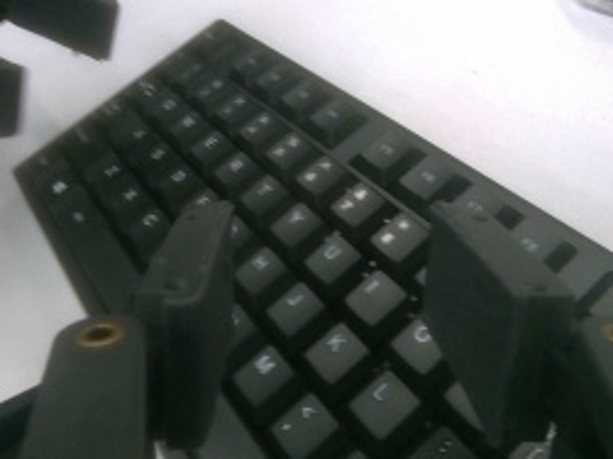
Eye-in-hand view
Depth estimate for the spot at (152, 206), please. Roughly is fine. About 0.20 m from the camera.
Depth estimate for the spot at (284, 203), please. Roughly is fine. About 0.18 m from the camera.
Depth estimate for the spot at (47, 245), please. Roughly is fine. About 0.23 m from the camera.
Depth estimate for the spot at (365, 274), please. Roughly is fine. About 0.16 m from the camera.
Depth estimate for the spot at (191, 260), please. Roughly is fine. About 0.08 m from the camera.
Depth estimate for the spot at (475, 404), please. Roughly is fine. About 0.08 m from the camera.
